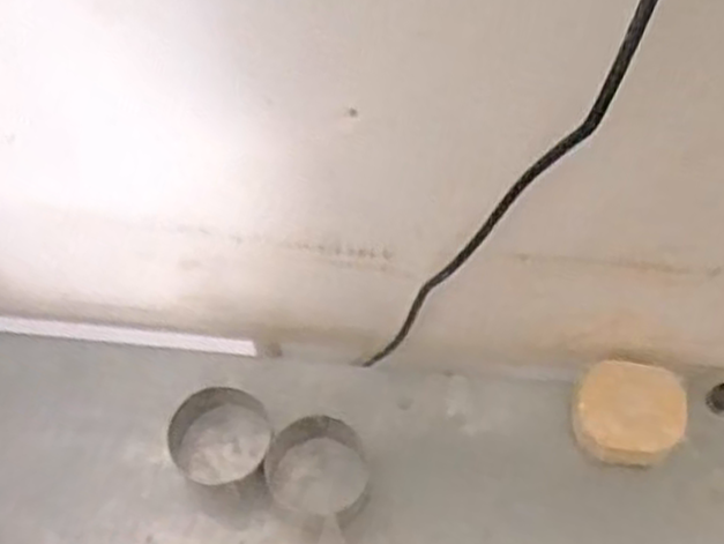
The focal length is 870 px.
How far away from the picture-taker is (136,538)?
26.82 inches

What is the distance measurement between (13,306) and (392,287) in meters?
0.36

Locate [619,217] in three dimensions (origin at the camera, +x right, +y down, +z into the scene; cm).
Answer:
(16.8, -3.5, 57.0)

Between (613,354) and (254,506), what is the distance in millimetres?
321

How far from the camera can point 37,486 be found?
73.0cm

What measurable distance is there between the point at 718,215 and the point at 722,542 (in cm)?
26.5

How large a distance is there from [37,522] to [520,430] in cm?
41.0

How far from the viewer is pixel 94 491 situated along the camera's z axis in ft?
2.36

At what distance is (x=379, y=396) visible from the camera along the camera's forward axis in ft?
2.46

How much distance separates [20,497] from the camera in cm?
72.8

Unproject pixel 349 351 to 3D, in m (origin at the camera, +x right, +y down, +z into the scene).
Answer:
(-0.012, 0.074, 0.798)

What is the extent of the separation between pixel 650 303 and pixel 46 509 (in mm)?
516

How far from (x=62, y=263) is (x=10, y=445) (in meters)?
0.17

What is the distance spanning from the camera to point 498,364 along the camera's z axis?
740 millimetres

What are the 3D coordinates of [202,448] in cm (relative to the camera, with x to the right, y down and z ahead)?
(-13.2, 14.6, 71.3)

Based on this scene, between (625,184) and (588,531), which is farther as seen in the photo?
(588,531)

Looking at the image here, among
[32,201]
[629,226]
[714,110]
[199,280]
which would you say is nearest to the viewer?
[714,110]

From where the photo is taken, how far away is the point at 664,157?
526mm

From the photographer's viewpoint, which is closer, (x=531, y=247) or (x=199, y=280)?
(x=531, y=247)

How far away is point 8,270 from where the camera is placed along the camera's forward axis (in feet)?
2.42

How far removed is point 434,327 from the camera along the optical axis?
745 millimetres

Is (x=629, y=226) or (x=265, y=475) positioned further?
(x=265, y=475)

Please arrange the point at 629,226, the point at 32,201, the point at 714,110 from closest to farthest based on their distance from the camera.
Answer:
the point at 714,110
the point at 629,226
the point at 32,201
